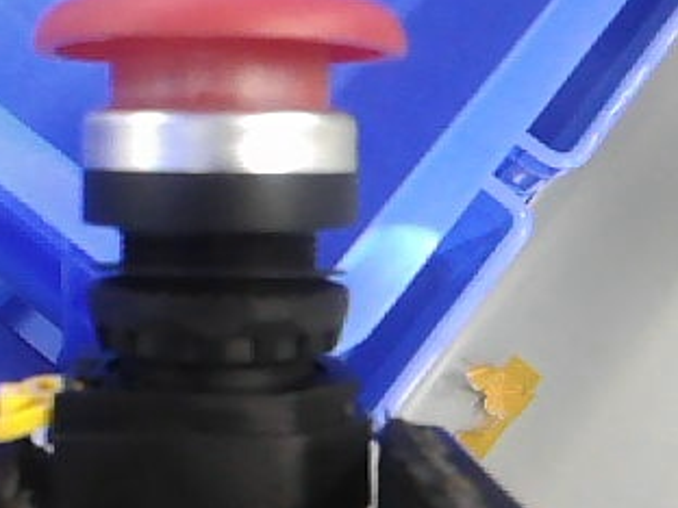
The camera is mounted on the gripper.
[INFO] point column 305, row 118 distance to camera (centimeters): 11
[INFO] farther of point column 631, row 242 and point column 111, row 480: point column 631, row 242
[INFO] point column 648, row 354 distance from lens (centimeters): 124
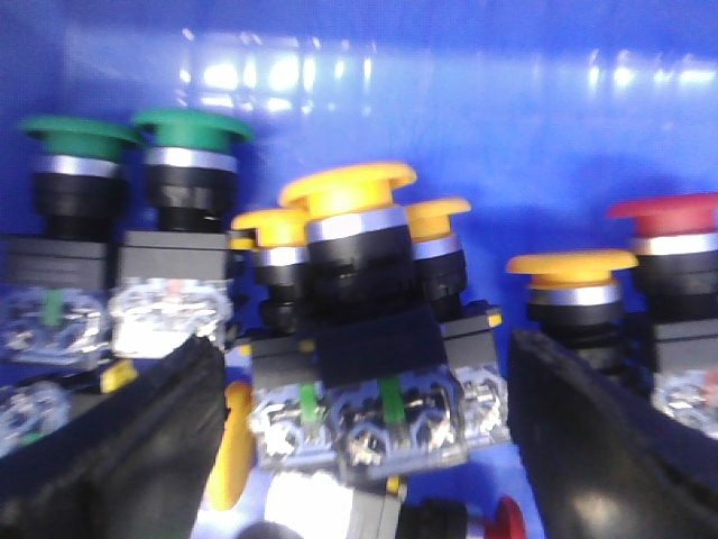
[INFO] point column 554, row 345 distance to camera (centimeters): 10
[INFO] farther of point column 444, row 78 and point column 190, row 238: point column 444, row 78
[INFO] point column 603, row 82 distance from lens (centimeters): 20
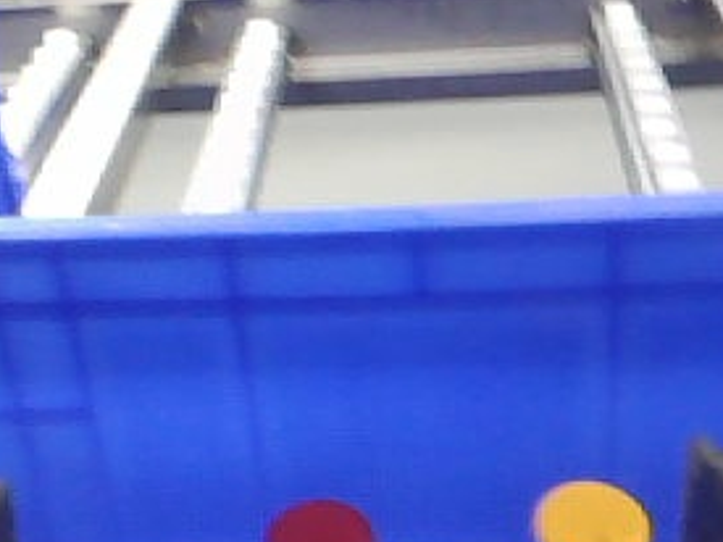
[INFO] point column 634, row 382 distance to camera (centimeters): 47
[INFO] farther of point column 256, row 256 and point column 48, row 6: point column 48, row 6
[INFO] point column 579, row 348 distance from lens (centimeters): 47
